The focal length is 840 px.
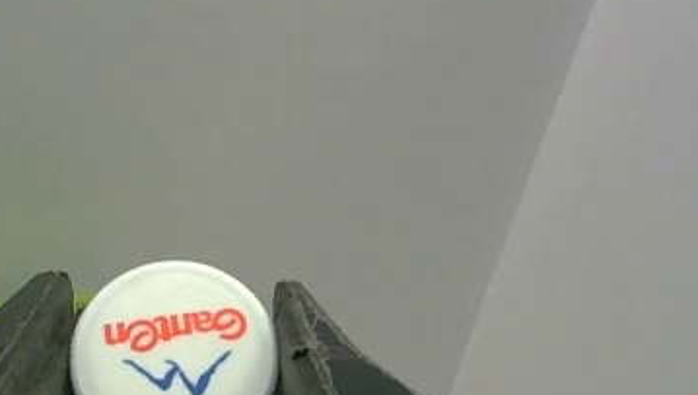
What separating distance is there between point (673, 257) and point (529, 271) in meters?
0.126

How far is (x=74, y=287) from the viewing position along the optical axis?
439 mm

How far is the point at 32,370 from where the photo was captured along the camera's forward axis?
9.6cm

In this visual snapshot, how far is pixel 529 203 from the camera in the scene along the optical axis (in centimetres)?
80.0

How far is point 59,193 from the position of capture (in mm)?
404

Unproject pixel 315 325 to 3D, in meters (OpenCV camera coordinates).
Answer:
(-0.005, 0.018, 0.116)

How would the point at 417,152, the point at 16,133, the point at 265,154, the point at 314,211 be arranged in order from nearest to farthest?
the point at 16,133 < the point at 265,154 < the point at 314,211 < the point at 417,152

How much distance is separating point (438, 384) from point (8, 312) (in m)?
0.758

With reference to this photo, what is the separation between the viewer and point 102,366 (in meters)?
0.114

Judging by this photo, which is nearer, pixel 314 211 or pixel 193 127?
pixel 193 127

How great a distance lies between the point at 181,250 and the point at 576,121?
16.21 inches

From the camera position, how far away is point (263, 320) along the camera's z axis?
12.1 cm

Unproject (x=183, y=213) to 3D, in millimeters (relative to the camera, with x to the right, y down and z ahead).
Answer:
(-96, 9, 477)

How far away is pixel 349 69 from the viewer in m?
0.534

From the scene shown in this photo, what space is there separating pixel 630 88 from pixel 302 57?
346mm

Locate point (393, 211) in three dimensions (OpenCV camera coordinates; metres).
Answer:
(0.030, 0.010, 0.645)

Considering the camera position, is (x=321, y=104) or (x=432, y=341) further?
(x=432, y=341)

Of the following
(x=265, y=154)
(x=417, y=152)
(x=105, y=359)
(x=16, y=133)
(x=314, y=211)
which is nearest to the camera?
(x=105, y=359)

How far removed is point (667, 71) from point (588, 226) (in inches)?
5.65

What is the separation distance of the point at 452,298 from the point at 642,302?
154mm

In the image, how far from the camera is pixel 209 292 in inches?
4.83

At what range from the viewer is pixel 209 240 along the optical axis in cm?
50.2

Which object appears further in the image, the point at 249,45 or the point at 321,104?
the point at 321,104
